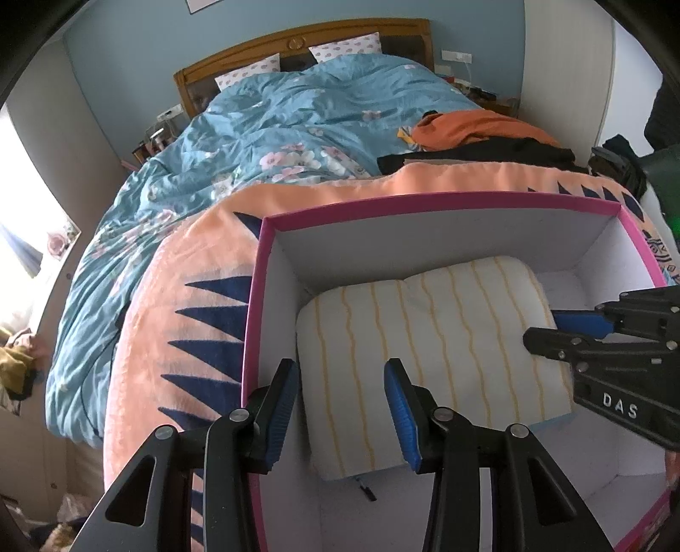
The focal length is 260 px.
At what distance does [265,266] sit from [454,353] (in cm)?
12.3

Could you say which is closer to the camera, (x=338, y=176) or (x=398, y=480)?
(x=398, y=480)

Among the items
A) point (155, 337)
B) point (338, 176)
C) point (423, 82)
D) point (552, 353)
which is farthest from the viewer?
point (423, 82)

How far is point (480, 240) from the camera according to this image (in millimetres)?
157

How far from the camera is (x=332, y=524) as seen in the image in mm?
129

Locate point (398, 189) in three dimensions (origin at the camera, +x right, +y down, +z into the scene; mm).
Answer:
(68, -133, 288)

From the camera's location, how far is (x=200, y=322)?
23.1cm

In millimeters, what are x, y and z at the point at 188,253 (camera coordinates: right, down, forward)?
(-197, -61, 295)

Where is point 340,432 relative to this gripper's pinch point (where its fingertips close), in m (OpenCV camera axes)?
(0.000, 0.042, 0.008)

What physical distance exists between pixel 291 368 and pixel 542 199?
17.9cm

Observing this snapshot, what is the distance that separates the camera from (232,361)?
0.673 ft

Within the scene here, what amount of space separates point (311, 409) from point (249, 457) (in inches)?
3.41

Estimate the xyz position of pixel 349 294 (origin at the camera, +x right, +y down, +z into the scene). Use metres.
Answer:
(0.006, -0.004, 0.181)

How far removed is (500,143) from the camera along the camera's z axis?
41.5 cm

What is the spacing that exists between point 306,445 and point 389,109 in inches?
34.71

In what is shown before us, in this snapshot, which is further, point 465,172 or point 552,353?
point 465,172

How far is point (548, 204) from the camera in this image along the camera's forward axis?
0.124 m

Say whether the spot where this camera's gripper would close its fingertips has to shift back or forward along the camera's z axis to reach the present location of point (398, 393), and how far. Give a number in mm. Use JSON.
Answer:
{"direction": "back", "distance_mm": 38}

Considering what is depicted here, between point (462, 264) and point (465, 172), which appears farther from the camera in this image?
point (465, 172)

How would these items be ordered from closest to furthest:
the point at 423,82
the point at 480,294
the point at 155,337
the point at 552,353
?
the point at 552,353, the point at 480,294, the point at 155,337, the point at 423,82

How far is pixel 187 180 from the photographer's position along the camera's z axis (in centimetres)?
59.2

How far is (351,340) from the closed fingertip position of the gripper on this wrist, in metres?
0.035

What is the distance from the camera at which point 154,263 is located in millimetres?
308

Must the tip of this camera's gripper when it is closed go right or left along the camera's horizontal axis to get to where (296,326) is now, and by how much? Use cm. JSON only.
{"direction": "left", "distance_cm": 3.0}

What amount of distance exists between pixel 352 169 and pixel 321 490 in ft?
1.739

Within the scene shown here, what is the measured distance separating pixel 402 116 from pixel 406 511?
86.2 cm

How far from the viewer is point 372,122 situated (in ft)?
2.050
